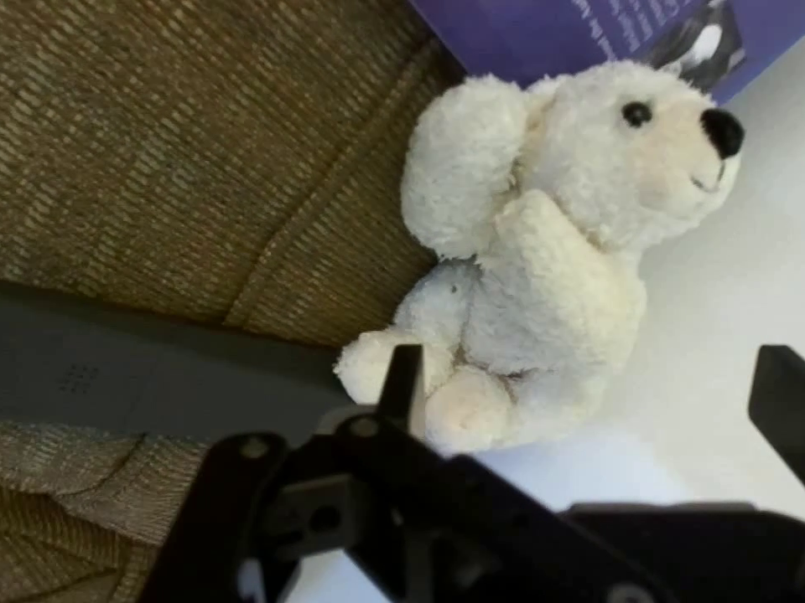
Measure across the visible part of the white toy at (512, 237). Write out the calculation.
Real size ~ 9.7 cm
Edges: (405, 172), (642, 316)
Size in pixels = sqrt((642 - 405)**2 + (316 - 172)**2) = 277 px
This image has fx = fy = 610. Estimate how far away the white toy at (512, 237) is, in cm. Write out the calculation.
Depth = focal length * real size / size in pixels = 610 * 9.7 / 277 = 21.4 cm
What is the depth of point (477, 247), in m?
0.227
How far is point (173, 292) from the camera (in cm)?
21.4
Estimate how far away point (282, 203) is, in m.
0.213
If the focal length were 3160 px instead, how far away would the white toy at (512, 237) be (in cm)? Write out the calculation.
Depth = focal length * real size / size in pixels = 3160 * 9.7 / 277 = 110.7 cm
